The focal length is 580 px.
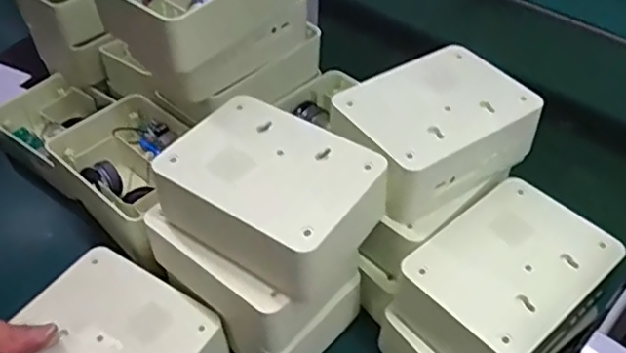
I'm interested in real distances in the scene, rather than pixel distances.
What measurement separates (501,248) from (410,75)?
0.507 ft

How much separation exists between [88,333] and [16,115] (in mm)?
311

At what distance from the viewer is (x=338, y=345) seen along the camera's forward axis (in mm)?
486

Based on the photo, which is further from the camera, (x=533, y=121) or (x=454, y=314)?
(x=533, y=121)

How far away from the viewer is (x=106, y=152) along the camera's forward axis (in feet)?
1.785

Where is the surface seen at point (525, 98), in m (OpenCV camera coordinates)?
(0.164, -0.061, 0.447)

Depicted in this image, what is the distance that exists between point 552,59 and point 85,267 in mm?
778

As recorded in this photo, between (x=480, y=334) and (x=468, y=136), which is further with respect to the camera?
(x=468, y=136)

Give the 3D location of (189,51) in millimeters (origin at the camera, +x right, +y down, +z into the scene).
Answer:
(-93, -95, 437)

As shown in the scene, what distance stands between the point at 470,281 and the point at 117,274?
27.6 cm

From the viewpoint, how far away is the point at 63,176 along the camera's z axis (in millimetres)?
573

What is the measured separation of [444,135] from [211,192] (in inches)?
6.80

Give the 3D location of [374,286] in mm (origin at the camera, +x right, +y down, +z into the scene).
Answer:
(50, 89, 471)

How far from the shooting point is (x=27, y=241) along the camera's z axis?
59.2 cm

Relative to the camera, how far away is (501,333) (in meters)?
0.373

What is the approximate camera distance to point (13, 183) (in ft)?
1.980

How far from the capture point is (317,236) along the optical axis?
35.7 centimetres

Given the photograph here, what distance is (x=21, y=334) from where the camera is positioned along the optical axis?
0.414 m

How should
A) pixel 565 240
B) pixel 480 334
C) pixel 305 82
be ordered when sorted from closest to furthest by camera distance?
pixel 480 334, pixel 565 240, pixel 305 82

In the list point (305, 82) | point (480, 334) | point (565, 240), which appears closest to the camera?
point (480, 334)

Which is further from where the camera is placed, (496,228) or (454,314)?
(496,228)

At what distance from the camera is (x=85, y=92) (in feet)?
2.129

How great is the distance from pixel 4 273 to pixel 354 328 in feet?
1.189
